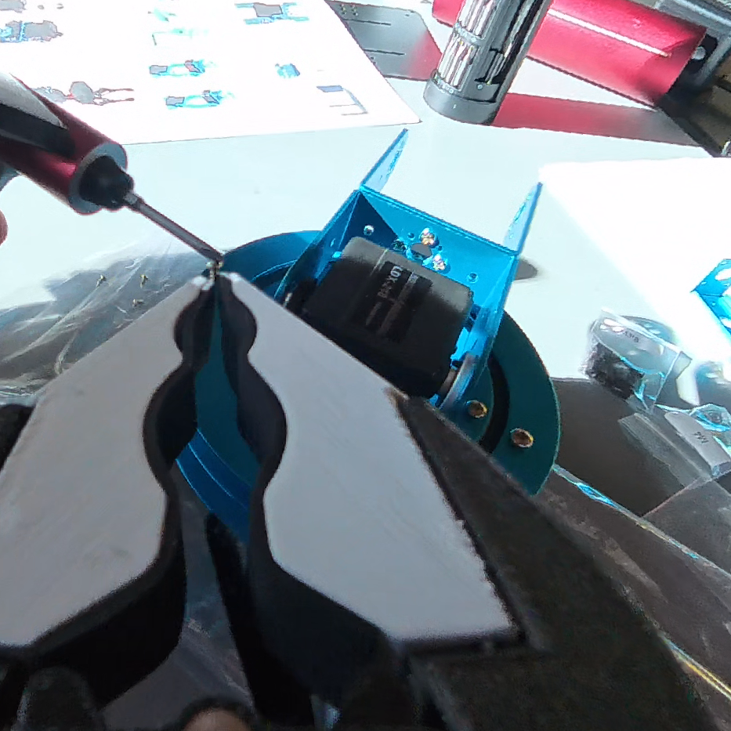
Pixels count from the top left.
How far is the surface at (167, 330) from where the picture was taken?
The z-distance from the camera to the surface at (167, 330) is 0.106 m.
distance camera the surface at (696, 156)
From where the picture was taken, the surface at (696, 156) is about 0.533 m away.
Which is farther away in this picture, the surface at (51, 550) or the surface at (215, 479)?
In terms of distance to the camera, between the surface at (51, 550) and the surface at (215, 479) the larger belongs to the surface at (215, 479).
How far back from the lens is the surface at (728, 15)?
The z-distance from the camera to the surface at (728, 15) is 0.571 m.
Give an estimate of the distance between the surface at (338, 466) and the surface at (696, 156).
From the surface at (338, 466) to the surface at (696, 156) it is 0.534 m.
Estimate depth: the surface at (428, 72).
From the lens, the surface at (428, 72) is about 0.513 m away.
